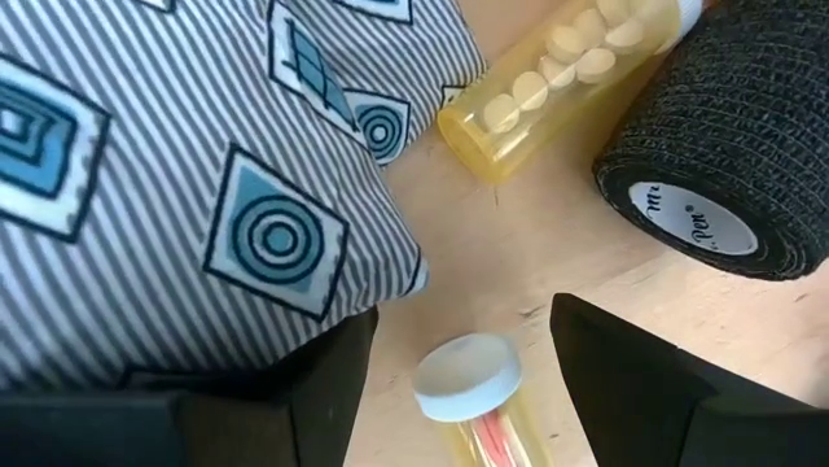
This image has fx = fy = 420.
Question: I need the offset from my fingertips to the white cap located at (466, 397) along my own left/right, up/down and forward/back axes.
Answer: 0.2 cm to the right, 1.9 cm down and 1.1 cm back.

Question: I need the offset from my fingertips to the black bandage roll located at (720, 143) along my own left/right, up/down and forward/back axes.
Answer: 5.3 cm to the right, 4.4 cm up and 0.8 cm back.

